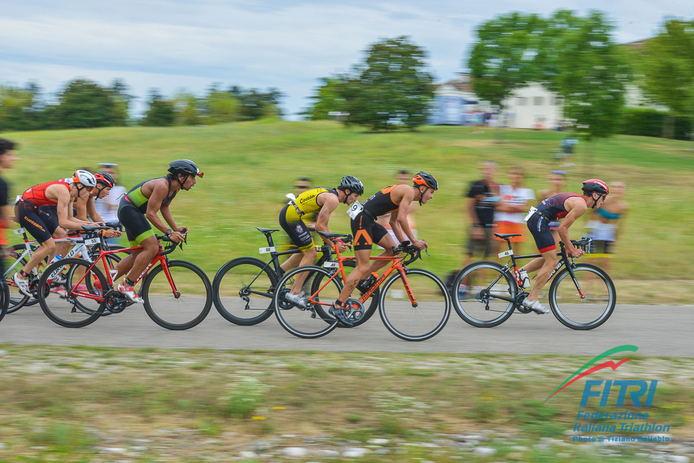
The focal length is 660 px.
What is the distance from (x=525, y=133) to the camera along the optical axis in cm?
4753

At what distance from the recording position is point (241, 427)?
15.6 feet

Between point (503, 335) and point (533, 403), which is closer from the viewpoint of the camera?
point (533, 403)

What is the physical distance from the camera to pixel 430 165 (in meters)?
27.3

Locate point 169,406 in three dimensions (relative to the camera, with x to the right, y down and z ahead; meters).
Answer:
(-1.35, 1.33, 5.02)

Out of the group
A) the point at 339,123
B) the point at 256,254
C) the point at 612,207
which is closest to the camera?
the point at 612,207

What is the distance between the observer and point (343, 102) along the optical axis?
147ft

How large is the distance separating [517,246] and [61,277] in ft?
22.5

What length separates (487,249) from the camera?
10.3 m

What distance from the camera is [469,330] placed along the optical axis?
784cm

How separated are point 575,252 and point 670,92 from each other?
2893 cm

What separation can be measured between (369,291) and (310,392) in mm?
2206

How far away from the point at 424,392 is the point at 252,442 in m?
1.51

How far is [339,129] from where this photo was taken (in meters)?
43.1

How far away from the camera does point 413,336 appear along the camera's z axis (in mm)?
7324

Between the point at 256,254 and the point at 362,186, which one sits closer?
the point at 362,186

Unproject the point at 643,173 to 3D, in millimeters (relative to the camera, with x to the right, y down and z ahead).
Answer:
(12684, -2495, 28141)

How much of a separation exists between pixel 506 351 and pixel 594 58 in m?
20.6

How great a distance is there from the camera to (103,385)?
17.5ft

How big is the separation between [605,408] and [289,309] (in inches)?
143

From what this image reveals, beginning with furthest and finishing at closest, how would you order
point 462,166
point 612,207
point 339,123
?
point 339,123
point 462,166
point 612,207

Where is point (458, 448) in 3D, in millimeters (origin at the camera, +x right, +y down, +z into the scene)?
(768, 1497, 4547)

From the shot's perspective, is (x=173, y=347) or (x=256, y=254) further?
(x=256, y=254)
